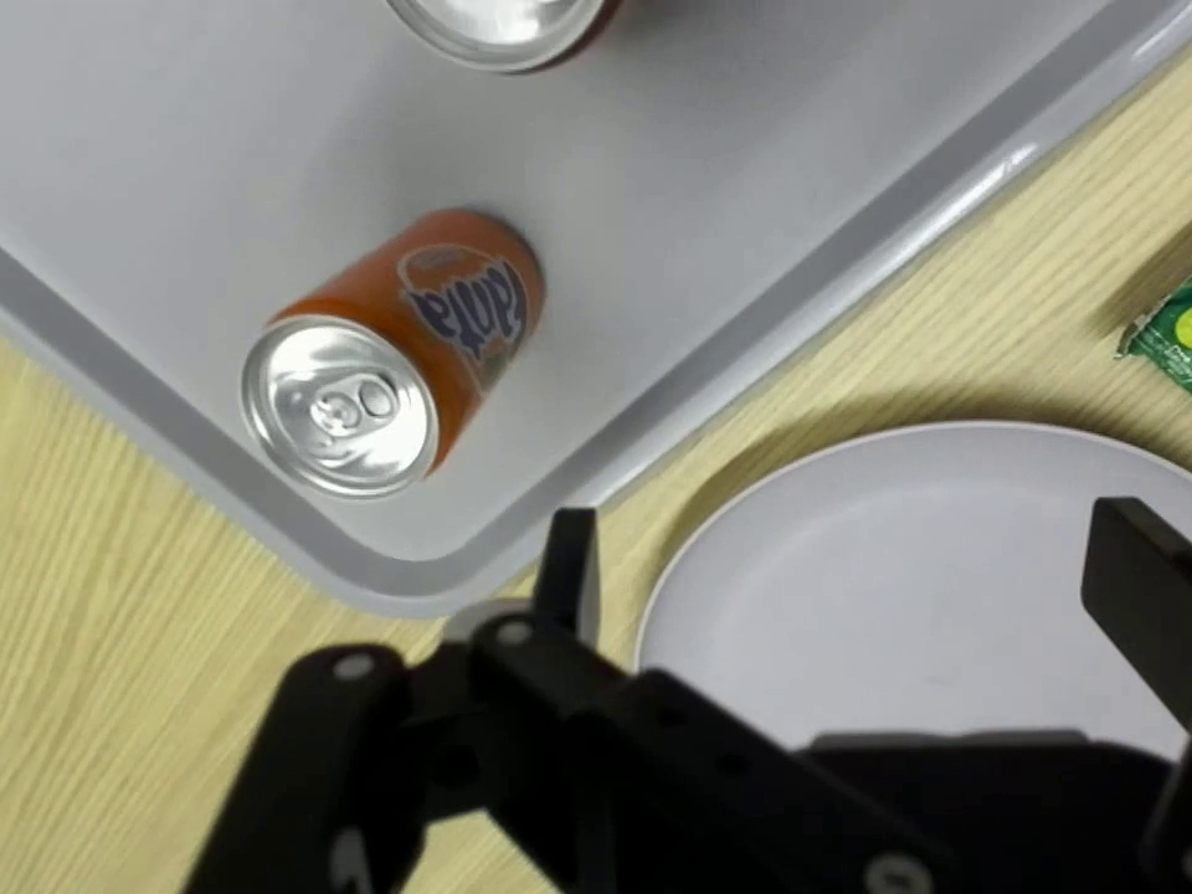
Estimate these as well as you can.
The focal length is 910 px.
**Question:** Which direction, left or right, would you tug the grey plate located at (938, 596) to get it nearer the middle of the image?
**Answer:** Left.

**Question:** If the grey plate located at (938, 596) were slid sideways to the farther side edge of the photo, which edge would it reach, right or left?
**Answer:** Left.

